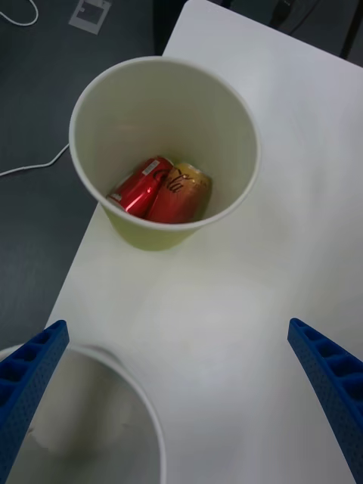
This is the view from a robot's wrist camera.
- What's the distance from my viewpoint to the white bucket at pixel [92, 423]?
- 17.3in
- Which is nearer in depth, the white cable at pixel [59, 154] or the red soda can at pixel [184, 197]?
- the red soda can
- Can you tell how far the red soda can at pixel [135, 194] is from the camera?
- 18.1in
